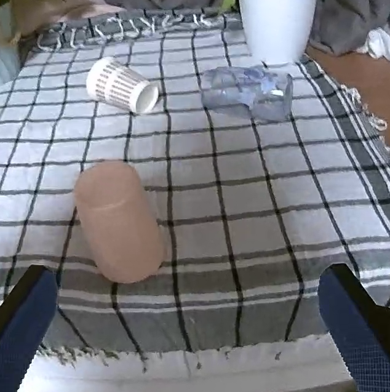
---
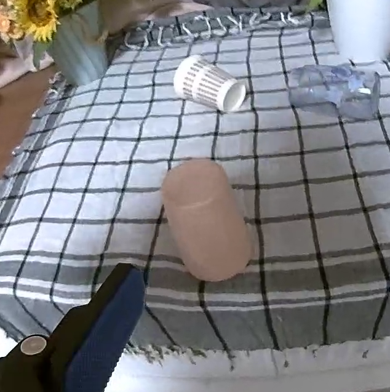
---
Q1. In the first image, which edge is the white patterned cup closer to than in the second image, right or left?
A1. left

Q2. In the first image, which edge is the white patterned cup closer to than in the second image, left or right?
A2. left

